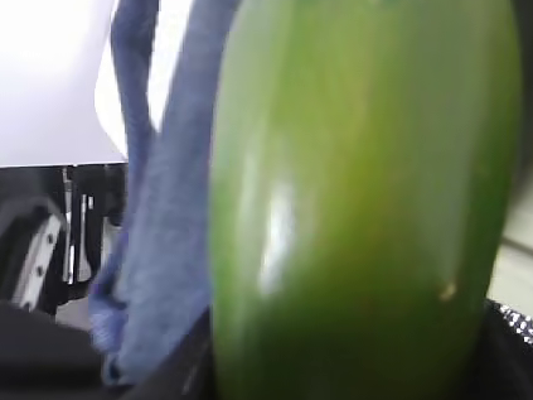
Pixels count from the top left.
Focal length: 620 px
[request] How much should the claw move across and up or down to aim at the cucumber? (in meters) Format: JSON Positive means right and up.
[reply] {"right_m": 0.002, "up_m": 0.055}
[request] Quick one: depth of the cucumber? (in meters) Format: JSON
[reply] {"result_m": 0.073}
